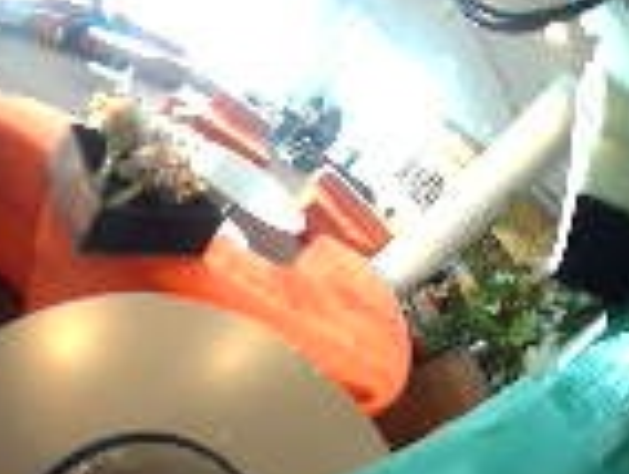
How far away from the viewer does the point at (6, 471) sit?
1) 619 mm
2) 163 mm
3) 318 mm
2)
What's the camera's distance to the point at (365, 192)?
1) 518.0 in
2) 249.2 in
2)
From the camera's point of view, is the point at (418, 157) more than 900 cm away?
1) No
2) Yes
1)
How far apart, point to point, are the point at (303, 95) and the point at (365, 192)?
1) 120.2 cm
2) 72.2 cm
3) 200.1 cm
3)
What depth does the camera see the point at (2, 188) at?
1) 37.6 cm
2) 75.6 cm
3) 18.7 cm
2)
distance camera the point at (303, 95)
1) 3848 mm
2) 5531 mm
2)
